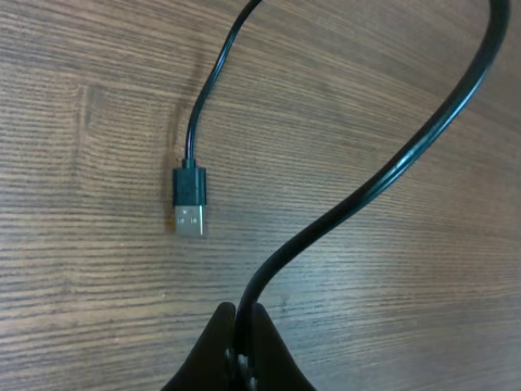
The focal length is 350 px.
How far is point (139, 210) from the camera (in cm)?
14.6
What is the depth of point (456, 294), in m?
0.264
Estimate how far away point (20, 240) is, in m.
0.124
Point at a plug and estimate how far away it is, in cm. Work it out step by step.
Position in the image: (191, 174)
Endpoints: (189, 161), (189, 235)
Size in pixels = 235 - 161 = 74 px
Real size ≈ 3.2 cm
Depth = focal length × real size / size in pixels = 350 × 3.2 / 74 = 15.1 cm
